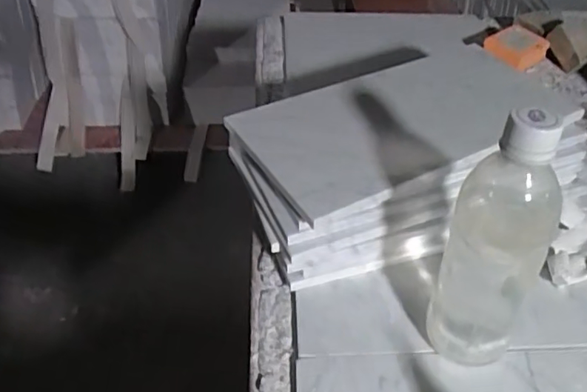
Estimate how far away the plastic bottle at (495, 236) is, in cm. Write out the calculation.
Edges: (541, 110), (456, 363)
Actual span ≈ 17.9 cm
Span in the image = √((541 - 456)² + (363 - 110)²) = 267 px
Focal length ≈ 580 px
Distance = focal length · actual span / span in the image = 580 · 17.9 / 267 = 38.9 cm
